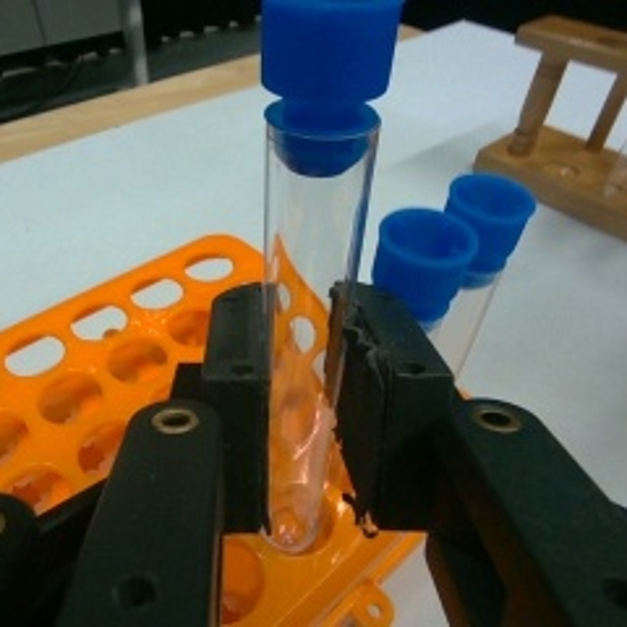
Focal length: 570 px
If the image were rotated 180 degrees, which side would the blue cap at x=427, y=249 be on, left or right? Answer: Left.
Should the camera swing right or left to bring the orange rack at x=3, y=419 toward the centre of the view? Answer: Left.
If the robot shifts sideways to the camera's right, does it go away from or toward the orange rack at x=3, y=419? Answer: Away from.
If this photo were flipped top to bottom, which half would the blue cap at x=427, y=249 appear in, right or left? Answer: Right.
